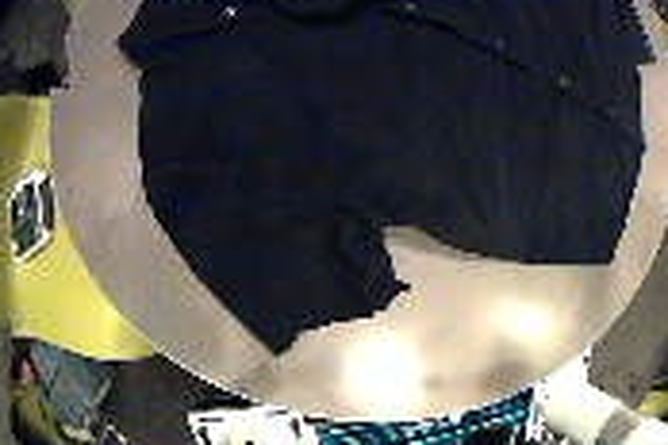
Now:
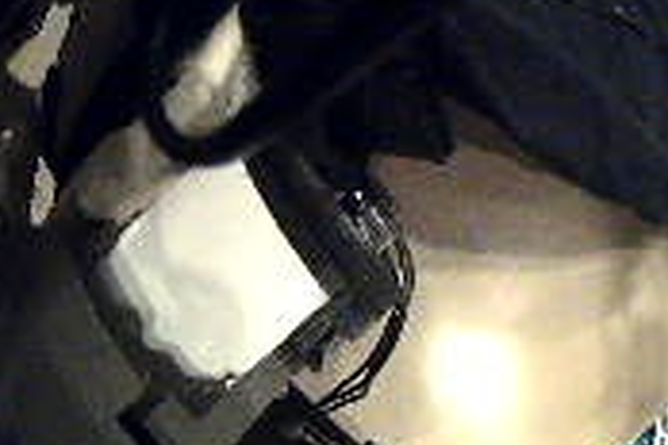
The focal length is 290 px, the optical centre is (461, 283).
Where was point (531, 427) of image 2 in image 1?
[407, 346]
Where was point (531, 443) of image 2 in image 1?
[405, 359]
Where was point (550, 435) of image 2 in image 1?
[421, 359]
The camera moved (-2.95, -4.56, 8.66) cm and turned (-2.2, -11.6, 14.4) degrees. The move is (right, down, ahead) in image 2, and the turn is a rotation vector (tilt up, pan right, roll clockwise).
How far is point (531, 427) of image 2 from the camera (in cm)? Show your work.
Match in image 1: (407, 346)
Lens distortion: too large to triangulate
Depth: about 18.1 cm
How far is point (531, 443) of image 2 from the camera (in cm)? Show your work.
Match in image 1: (405, 359)
Lens distortion: too large to triangulate
Depth: about 18.3 cm
